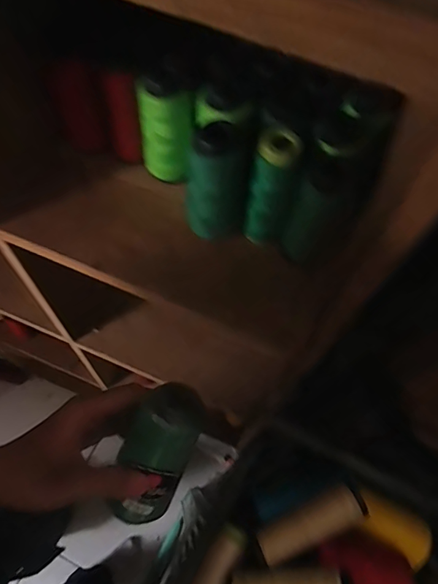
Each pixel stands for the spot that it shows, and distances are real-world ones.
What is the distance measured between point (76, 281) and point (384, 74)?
764mm

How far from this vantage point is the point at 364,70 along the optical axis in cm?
15.2

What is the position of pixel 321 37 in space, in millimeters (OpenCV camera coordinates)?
(35, -88, 151)

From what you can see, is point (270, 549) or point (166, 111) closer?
point (166, 111)

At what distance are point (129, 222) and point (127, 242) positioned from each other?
0.067 feet

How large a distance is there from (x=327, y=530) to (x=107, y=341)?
438 mm

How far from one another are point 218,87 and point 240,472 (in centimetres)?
40.6

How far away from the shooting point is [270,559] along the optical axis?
1.342 feet

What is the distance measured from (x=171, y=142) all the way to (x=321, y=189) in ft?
0.472

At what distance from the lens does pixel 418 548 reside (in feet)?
1.542

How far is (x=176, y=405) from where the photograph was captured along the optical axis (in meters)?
0.301

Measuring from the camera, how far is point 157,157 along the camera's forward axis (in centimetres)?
41.9

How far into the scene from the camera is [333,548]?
413 millimetres

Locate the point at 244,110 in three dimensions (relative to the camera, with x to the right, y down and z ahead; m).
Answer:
(0.021, -0.149, 0.360)

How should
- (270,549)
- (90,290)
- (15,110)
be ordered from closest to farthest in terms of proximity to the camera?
1. (270,549)
2. (15,110)
3. (90,290)

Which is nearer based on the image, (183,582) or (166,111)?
(166,111)

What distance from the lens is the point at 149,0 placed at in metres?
0.163

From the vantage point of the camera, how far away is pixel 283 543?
41.2 cm

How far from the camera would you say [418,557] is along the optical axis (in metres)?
0.466

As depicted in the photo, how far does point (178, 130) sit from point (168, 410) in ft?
0.771

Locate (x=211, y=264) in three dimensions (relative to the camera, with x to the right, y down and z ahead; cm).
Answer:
(-0.8, -3.0, 47.0)

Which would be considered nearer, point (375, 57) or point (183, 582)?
point (375, 57)

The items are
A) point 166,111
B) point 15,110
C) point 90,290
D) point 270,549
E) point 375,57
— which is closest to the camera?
point 375,57
